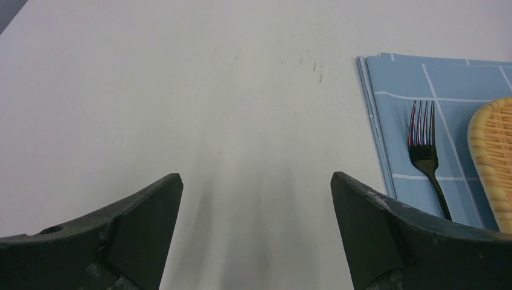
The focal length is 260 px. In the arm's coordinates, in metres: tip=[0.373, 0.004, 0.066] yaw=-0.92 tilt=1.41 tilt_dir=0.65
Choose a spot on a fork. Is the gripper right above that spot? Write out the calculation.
Fork: pixel (422, 151)
Spot straight below the gripper: (256, 207)
Gap right in the image ≈ 0.141 m
Gap up in the image ≈ 0.046 m
Image right, in the arm's axes = (cos(yaw), sin(yaw)) = (cos(-0.92), sin(-0.92)) = (0.606, -0.796)
Image up, in the arm's axes = (-sin(yaw), cos(yaw)) = (0.796, 0.606)
Move = gap right · image right + gap up · image up = 0.141 · (0.606, -0.796) + 0.046 · (0.796, 0.606) = (0.122, -0.084) m
Target = tip + move = (0.373, 0.004) + (0.122, -0.084) = (0.495, -0.080) m
Distance to move = √(0.122² + (-0.084)²) = 0.148 m
Lined up (within 0.02 m)? 0.148 ≥ 0.02, so no
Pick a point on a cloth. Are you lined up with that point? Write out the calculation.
Cloth: pixel (402, 78)
Spot straight below the gripper: (256, 207)
Gap right in the image ≈ 0.147 m
Gap up in the image ≈ 0.128 m
Image right, in the arm's axes = (cos(yaw), sin(yaw)) = (cos(-0.92), sin(-0.92)) = (0.606, -0.796)
Image up, in the arm's axes = (-sin(yaw), cos(yaw)) = (0.796, 0.606)
Move = gap right · image right + gap up · image up = 0.147 · (0.606, -0.796) + 0.128 · (0.796, 0.606) = (0.191, -0.039) m
Target = tip + move = (0.373, 0.004) + (0.191, -0.039) = (0.564, -0.035) m
Distance to move = √(0.191² + (-0.039)²) = 0.195 m
Lined up (within 0.02 m)? 0.195 ≥ 0.02, so no
